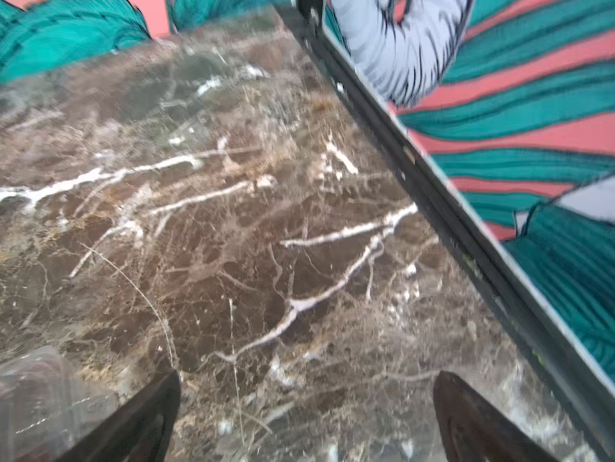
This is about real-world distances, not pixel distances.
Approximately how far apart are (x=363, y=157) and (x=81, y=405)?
0.265 m

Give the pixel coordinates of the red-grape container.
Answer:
(19,395)

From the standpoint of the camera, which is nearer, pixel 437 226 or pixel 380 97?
pixel 437 226

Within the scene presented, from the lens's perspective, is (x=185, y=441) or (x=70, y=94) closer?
(x=185, y=441)

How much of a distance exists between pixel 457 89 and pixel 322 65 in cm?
13.7

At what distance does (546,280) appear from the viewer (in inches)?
9.20

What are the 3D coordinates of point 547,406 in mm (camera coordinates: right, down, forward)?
(155, 105, 165)

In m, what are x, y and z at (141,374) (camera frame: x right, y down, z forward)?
(-0.107, 0.086, 0.163)

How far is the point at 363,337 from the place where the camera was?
0.584ft

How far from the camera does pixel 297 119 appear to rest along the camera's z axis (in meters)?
0.254

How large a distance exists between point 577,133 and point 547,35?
6.5cm

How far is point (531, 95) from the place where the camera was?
197 mm

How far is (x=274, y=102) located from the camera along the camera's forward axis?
262 millimetres

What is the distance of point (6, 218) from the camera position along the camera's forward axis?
0.201 m

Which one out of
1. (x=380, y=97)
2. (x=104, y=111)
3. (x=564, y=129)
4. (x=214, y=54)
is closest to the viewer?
(x=564, y=129)

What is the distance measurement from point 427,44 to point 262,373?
307 millimetres

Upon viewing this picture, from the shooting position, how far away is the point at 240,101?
10.24 inches

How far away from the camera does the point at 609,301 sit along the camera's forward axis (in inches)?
7.77
